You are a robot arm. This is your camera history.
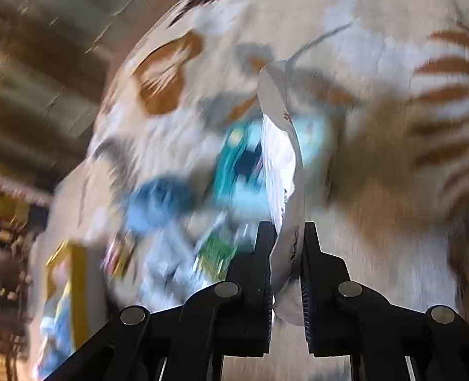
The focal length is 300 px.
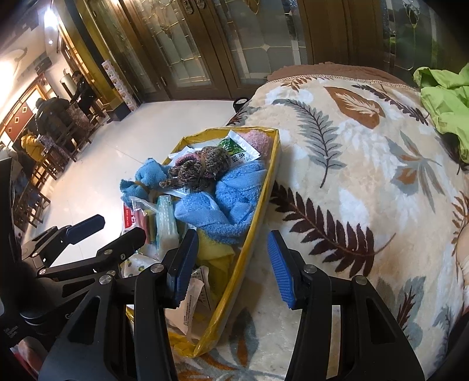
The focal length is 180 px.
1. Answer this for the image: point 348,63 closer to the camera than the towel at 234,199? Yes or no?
No
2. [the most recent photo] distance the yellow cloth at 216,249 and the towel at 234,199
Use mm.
56
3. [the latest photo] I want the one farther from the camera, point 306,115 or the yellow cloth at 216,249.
point 306,115
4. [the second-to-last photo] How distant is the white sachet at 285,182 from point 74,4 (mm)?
1167
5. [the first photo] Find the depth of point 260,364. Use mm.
166
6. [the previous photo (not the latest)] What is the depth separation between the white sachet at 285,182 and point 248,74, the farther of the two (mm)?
137
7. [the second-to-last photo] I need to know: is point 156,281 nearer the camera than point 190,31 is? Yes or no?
Yes
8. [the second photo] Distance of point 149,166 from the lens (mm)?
220
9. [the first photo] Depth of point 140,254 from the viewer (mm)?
276
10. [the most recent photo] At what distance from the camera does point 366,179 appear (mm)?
202
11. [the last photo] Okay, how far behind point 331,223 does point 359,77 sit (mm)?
141
